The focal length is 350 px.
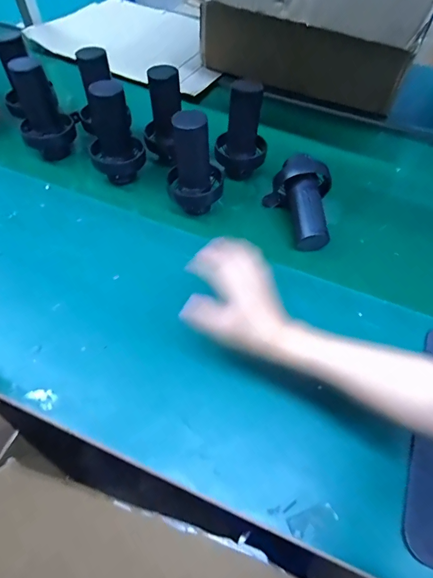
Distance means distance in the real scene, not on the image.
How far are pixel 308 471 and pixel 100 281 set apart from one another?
1.273 feet

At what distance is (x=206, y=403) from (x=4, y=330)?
30.2cm

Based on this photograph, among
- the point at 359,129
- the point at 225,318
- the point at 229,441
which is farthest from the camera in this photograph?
the point at 359,129

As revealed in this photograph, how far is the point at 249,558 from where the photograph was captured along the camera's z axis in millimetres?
463

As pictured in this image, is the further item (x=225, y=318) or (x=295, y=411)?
(x=295, y=411)

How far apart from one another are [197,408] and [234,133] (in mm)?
470

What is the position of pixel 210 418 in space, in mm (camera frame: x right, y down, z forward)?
(-8, 163, 436)

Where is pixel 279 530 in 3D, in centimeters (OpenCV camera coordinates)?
(6.8, 25.9, 37.2)

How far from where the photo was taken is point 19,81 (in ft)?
1.87

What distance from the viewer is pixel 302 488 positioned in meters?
0.40

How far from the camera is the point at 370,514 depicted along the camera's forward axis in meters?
0.39

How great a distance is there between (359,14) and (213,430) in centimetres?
74.1

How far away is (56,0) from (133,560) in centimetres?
139.3

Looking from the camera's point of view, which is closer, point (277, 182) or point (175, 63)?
point (277, 182)

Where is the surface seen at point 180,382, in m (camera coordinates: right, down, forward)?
(-0.046, 0.122, 0.451)

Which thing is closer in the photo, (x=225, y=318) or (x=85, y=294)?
(x=225, y=318)

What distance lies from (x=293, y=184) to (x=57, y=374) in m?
0.47

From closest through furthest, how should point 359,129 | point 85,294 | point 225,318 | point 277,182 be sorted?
point 225,318 < point 85,294 < point 277,182 < point 359,129

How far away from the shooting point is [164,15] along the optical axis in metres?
1.00

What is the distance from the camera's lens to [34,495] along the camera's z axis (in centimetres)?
45.5

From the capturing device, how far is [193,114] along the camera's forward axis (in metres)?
0.50

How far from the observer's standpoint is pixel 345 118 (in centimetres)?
82.2

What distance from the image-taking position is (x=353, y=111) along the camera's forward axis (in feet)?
2.68
